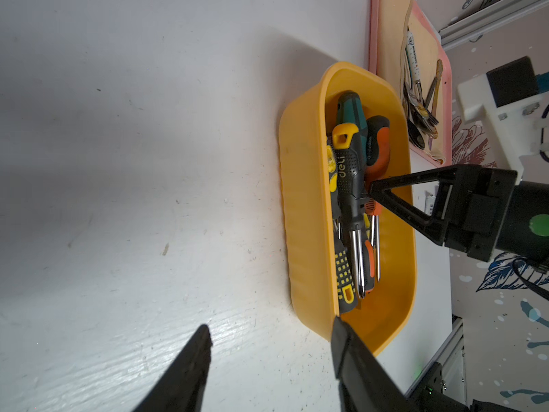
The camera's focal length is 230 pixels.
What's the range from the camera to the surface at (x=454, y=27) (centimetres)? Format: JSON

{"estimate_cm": 59.6}

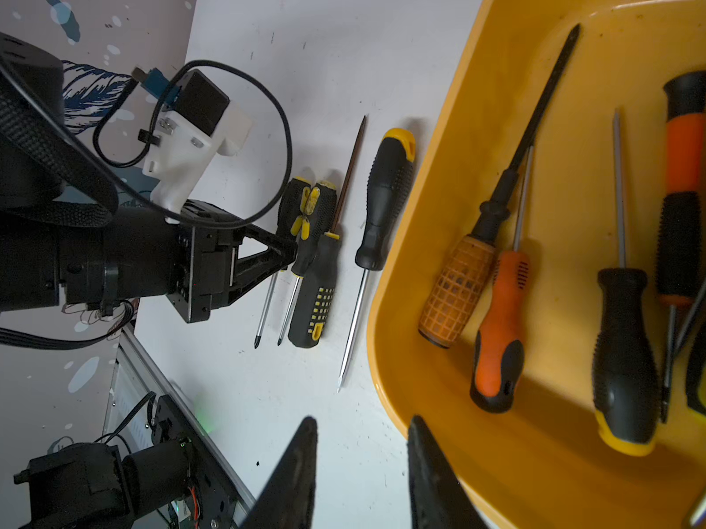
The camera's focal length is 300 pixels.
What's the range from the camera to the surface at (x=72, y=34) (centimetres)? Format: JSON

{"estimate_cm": 40.5}

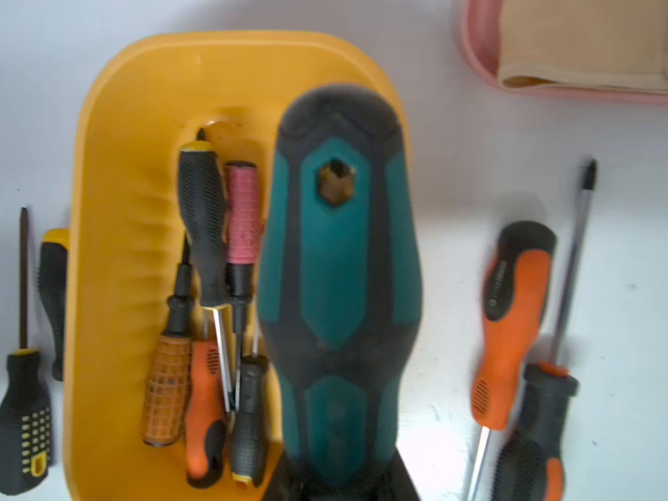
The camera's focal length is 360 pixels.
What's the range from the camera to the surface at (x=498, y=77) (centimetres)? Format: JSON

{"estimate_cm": 17.8}

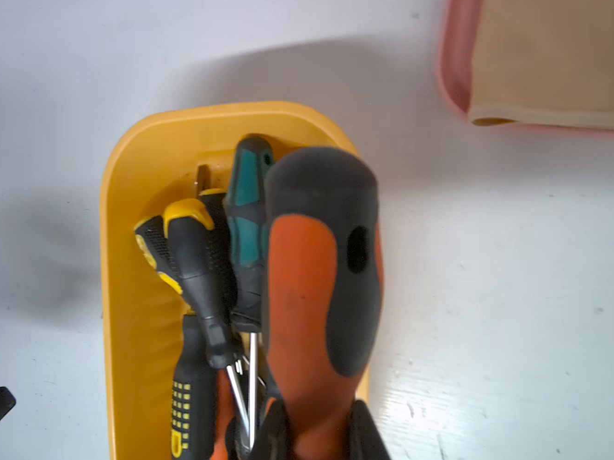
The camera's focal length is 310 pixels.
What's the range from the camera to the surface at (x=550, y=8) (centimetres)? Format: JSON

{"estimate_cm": 15.9}

